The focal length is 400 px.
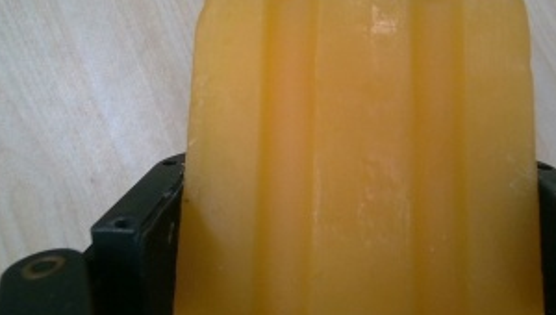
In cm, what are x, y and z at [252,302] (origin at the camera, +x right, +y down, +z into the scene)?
(-0.4, 2.7, 7.5)

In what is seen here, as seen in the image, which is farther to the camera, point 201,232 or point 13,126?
point 13,126

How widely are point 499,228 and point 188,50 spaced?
0.12m

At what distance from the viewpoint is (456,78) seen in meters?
0.07

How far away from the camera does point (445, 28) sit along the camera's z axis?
0.252 feet

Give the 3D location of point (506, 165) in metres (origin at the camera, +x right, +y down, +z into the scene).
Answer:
(0.043, 0.002, 0.073)

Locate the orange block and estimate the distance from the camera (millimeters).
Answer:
[360,182], 74 millimeters

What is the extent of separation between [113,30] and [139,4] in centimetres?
1.4

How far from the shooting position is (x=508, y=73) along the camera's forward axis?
7.4 cm

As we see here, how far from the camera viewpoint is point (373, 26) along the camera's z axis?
77 mm

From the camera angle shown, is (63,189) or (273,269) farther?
(63,189)

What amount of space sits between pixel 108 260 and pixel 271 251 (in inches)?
1.07

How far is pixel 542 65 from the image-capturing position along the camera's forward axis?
0.15 m

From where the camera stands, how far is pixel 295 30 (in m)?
0.08

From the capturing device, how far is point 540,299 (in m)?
0.07

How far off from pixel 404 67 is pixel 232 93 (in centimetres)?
3.4

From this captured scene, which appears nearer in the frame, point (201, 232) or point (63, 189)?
point (201, 232)

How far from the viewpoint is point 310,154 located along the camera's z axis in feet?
0.25
